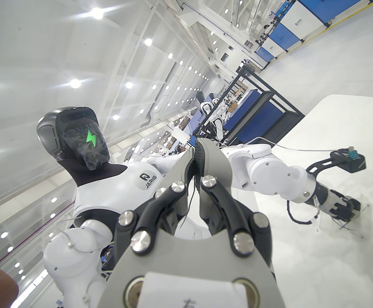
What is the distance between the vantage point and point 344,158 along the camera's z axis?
27.9cm

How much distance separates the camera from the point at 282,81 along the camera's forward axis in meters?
3.337

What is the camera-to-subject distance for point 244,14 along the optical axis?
5.457 metres

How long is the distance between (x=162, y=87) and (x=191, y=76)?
1488mm

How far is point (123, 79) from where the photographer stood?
168.71 inches

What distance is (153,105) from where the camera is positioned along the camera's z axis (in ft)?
20.778

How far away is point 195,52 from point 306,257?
7.441 metres

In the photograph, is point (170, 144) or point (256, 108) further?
point (170, 144)

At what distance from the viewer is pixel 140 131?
648.1 cm

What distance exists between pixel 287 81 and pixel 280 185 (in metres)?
3.667

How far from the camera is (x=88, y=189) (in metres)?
0.419

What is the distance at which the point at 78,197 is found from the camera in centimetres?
41.4

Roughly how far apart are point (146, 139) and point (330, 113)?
6236 millimetres

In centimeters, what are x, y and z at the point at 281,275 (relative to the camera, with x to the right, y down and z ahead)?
(24.1, 35.4, 36.2)

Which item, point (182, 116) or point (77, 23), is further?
point (182, 116)

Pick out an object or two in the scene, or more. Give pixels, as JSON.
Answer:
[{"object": "thin black strand", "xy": [189, 201]}]

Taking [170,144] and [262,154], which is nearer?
[262,154]

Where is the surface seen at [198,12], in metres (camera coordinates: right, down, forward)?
(0.132, -4.485, 4.405)
